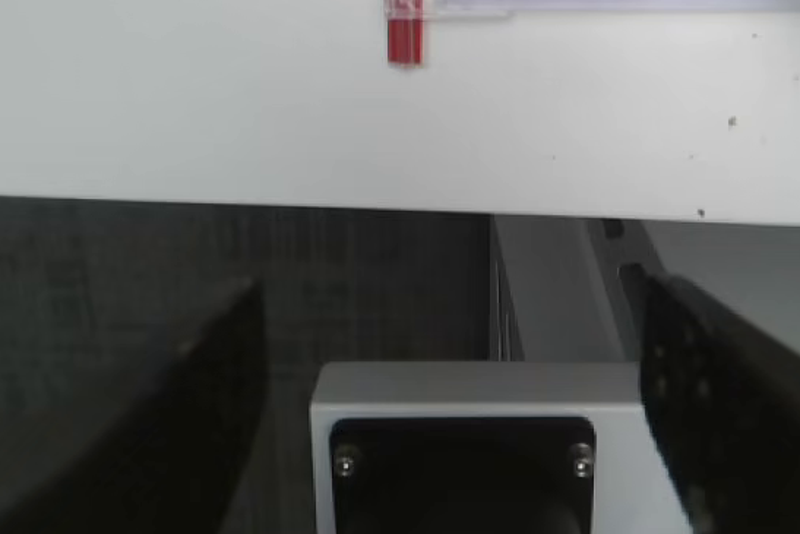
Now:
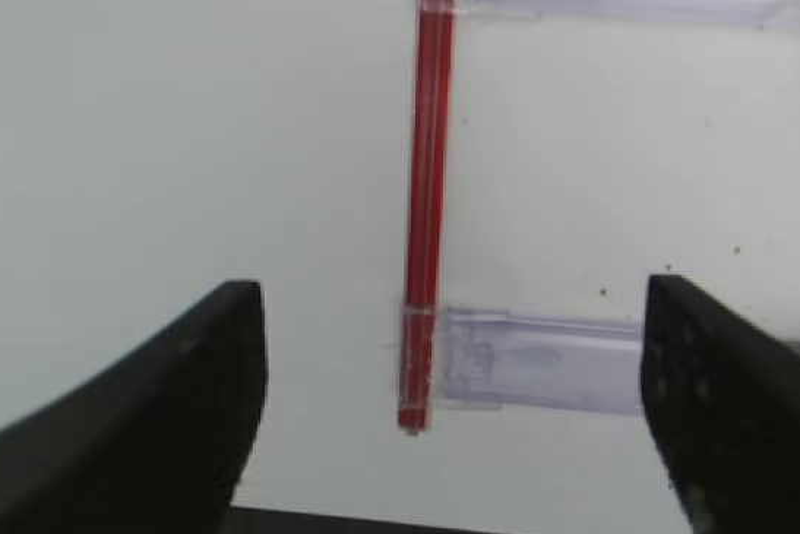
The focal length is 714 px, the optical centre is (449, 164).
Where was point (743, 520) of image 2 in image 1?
on the gripper
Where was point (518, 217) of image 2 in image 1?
out of view
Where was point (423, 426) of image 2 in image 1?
[419, 60]
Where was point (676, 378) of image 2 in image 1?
on the gripper
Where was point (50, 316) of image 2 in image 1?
out of view
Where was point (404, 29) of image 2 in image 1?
out of view
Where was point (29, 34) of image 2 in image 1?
out of view
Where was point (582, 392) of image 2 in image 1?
out of view
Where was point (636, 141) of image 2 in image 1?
out of view
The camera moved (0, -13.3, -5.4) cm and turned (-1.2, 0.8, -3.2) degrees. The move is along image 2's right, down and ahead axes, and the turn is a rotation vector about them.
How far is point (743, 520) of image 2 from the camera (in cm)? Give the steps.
Match in image 1: it moves with the camera, so can't triangulate
Depth by eye ≈ 8.5 cm
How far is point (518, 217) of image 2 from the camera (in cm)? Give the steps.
Match in image 1: out of view, so can't triangulate
Depth by eye ≈ 23.8 cm
